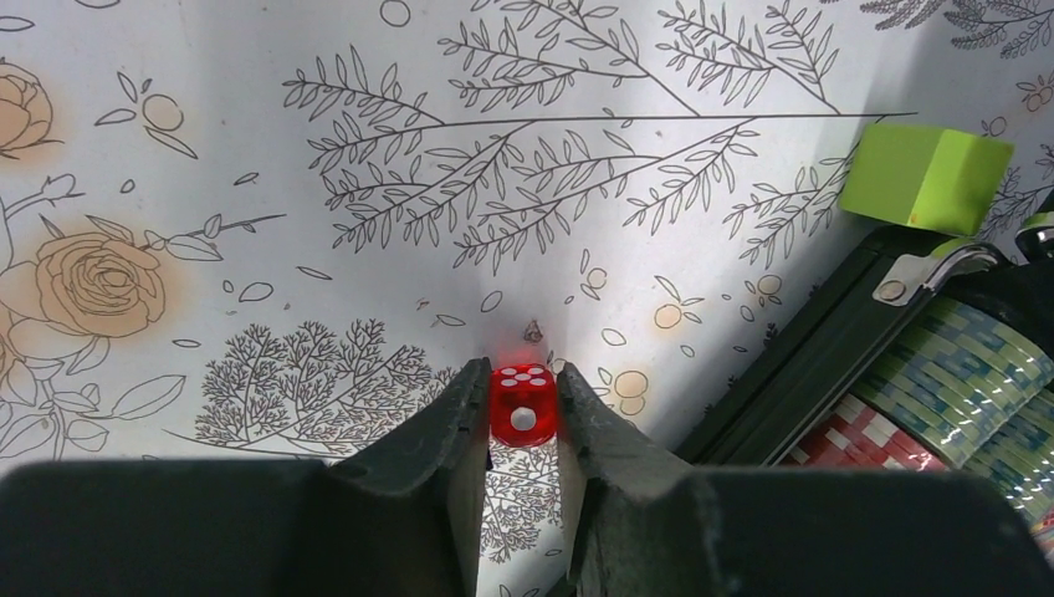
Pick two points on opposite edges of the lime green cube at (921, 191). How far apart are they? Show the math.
True size ≈ 2.5 cm
Edge pixels: (913, 227), (938, 127)
Size in pixels = sqrt((938 - 913)^2 + (227 - 127)^2) = 103 px
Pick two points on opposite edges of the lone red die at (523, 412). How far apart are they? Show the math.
True size ≈ 2.2 cm
Edge pixels: (523, 365), (523, 447)
Size in pixels = 447 - 365 = 82 px
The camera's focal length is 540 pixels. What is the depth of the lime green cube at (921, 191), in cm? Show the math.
Distance = focal length * true size / size in pixels = 540 * 2.5 / 103 = 13.1 cm
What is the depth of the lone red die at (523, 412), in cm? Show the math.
Distance = focal length * true size / size in pixels = 540 * 2.2 / 82 = 14.5 cm
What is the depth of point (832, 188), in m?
0.156
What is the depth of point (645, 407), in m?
0.170
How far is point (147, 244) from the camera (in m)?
0.124
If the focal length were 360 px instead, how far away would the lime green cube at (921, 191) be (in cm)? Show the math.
Distance = focal length * true size / size in pixels = 360 * 2.5 / 103 = 8.7 cm
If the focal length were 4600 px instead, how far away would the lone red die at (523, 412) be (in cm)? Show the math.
Distance = focal length * true size / size in pixels = 4600 * 2.2 / 82 = 123.4 cm
